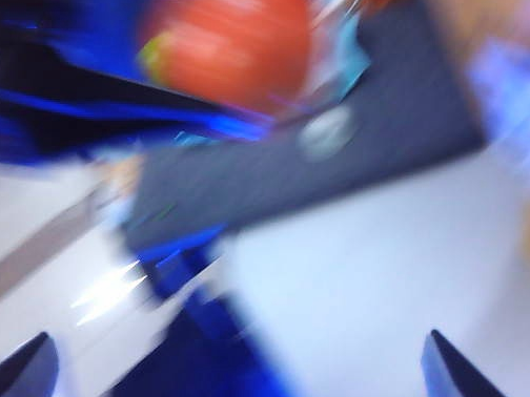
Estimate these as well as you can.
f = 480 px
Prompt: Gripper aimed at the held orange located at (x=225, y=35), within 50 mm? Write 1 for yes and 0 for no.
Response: 1

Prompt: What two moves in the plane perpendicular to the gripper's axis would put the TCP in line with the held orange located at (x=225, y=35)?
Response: left 15 mm, up 27 mm

